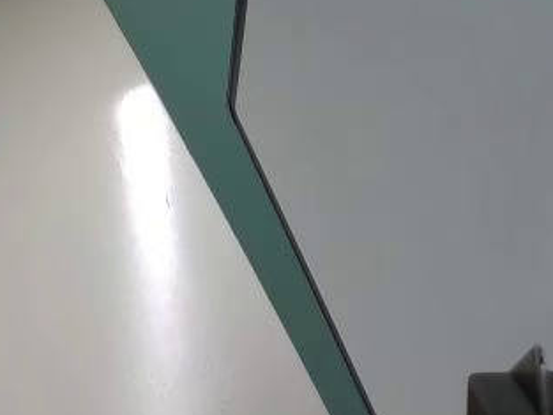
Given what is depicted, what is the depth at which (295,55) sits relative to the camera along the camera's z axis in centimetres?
76.0

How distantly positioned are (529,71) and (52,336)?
954mm

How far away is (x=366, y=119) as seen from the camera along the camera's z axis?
0.67 metres

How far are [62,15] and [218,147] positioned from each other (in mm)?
330

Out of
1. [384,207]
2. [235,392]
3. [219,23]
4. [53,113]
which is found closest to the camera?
[384,207]

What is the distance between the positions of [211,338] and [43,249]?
0.27 meters

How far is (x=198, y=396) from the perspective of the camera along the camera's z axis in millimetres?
1258

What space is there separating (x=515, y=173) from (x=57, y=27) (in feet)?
4.31

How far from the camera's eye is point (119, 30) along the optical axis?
170.1cm

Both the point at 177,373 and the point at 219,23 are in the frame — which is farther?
the point at 219,23

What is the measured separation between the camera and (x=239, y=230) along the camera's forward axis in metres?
1.64

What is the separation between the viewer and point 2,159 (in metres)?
1.51

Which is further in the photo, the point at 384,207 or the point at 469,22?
the point at 384,207

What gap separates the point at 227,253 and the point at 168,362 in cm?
18.9

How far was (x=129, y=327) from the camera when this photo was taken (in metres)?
1.32

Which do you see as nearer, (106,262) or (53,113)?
(106,262)

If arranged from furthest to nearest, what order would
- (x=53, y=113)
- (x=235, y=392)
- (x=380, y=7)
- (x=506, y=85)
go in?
(x=53, y=113), (x=235, y=392), (x=380, y=7), (x=506, y=85)

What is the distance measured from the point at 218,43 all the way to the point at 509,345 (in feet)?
4.30

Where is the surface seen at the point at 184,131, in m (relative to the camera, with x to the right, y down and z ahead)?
(-0.149, -0.123, 1.726)

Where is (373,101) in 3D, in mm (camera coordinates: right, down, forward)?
(59, -64, 647)

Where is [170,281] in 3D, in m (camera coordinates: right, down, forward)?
(-0.137, 0.096, 1.375)

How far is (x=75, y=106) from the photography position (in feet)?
5.20

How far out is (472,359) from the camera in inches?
24.91
